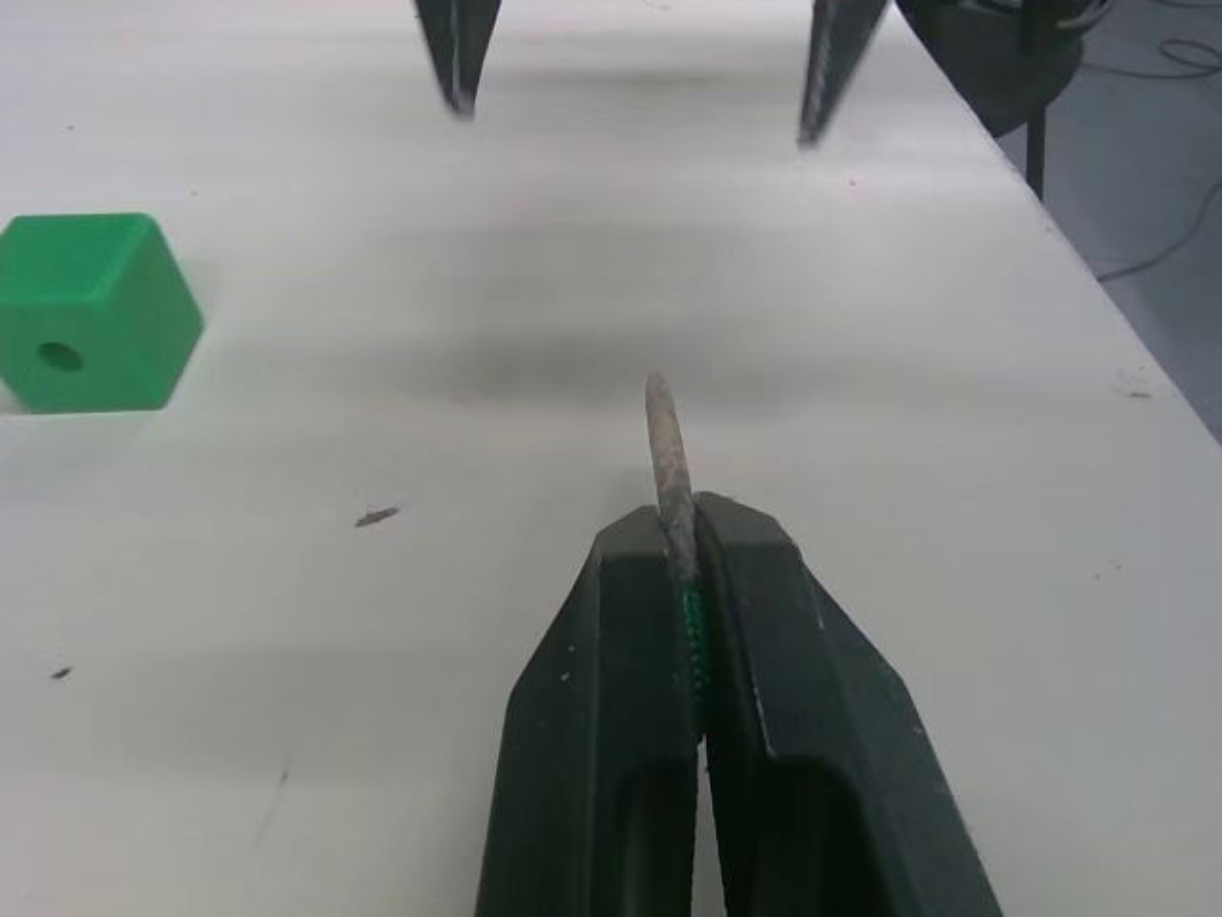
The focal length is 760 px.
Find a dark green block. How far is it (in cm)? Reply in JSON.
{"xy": [92, 312], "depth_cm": 13.6}
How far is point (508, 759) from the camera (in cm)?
6.4
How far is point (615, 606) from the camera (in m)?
0.072
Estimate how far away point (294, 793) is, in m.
0.101
